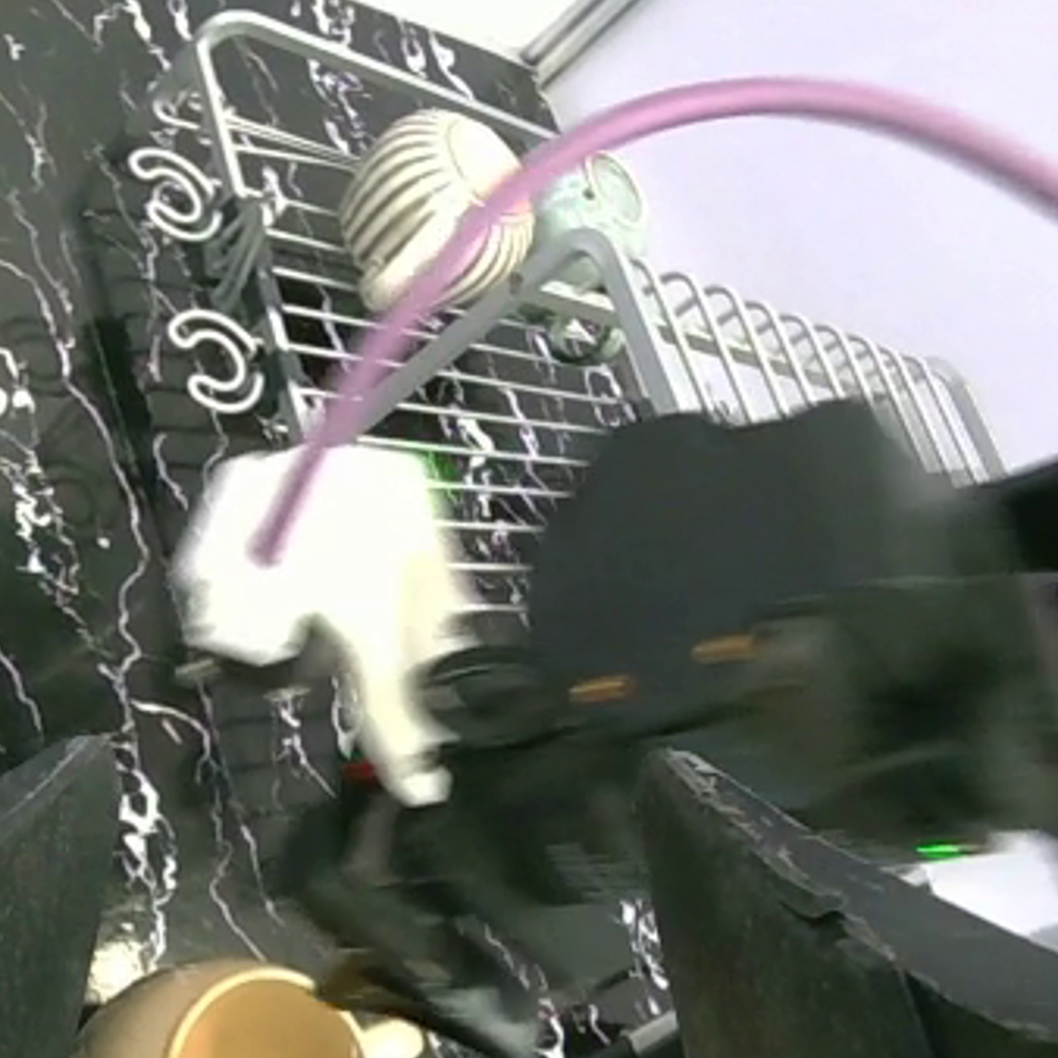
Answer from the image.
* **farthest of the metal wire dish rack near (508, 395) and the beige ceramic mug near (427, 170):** the metal wire dish rack
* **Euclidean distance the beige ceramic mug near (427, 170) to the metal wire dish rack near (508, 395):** 8.1 inches
